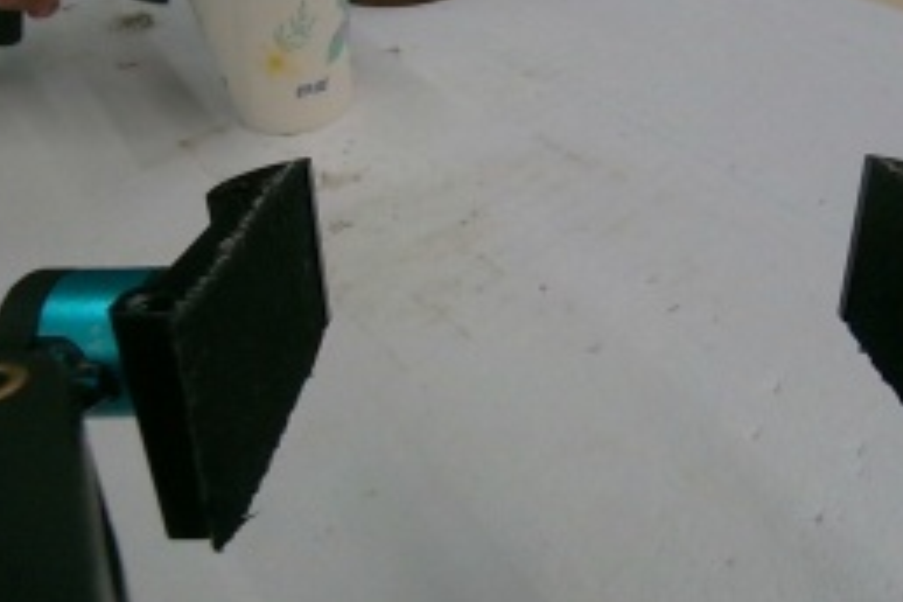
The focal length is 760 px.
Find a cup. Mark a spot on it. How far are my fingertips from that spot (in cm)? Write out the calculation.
Where the fingertips would meet: pixel (584, 292), depth ≈ 11.2 cm
Cup: pixel (274, 15), depth ≈ 29.9 cm
Ahead = object depth - fingertip depth = 29.9 - 11.2 = 18.7 cm
Right of the fingertips ≈ -10.7 cm
Down from the fingertips ≈ -9.8 cm
Straight-line distance = √(ahead² + right² + down²) = √(18.7² + (-10.7)² + (-9.8)²) = 23.7 cm
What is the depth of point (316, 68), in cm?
32.2
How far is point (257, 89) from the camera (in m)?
0.32
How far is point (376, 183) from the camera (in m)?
0.31
